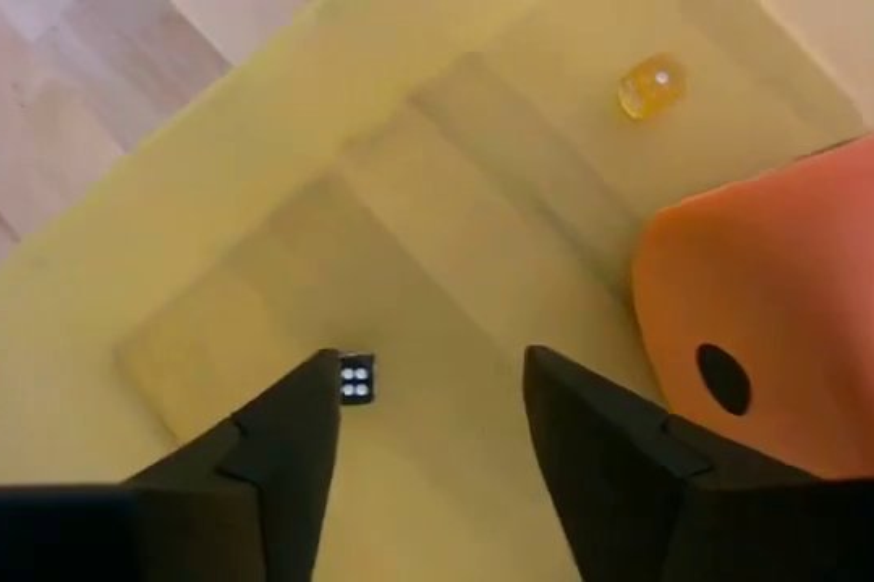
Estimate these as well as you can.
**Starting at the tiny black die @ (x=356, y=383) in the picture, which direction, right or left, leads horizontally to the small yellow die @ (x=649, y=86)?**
right

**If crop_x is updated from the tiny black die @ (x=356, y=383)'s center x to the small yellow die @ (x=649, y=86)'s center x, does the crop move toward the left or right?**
right

